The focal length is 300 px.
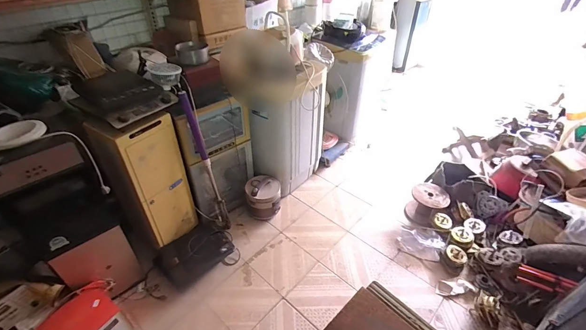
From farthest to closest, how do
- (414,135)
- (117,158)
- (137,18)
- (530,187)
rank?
1. (414,135)
2. (530,187)
3. (137,18)
4. (117,158)

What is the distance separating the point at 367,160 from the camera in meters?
2.38

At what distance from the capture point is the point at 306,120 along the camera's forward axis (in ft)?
5.70

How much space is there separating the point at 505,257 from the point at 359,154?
111.8cm

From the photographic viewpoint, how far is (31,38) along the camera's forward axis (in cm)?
91.4

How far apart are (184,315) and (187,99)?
1020 mm

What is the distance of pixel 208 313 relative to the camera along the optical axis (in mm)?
1413

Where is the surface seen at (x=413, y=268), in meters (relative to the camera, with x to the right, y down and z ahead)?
(0.660, 0.570, 1.683)

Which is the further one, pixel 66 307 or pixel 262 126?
pixel 262 126

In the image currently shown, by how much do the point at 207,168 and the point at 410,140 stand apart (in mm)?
1805

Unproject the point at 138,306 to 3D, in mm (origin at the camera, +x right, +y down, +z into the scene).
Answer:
(-761, 694, 1416)

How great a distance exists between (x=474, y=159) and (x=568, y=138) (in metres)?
0.53

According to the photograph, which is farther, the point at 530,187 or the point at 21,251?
the point at 530,187

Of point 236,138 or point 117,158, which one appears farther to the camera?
point 236,138

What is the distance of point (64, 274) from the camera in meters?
1.18

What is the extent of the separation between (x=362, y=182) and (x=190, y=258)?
4.266 ft

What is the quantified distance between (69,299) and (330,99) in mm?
1794

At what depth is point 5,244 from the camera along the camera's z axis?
1.13 metres

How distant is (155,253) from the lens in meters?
1.50

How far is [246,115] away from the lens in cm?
159.3

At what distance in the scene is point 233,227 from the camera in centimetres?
180.1

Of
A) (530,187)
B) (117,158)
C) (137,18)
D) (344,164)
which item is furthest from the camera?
(344,164)

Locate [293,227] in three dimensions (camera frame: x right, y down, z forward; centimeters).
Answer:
(0.2, 37.9, 182.4)
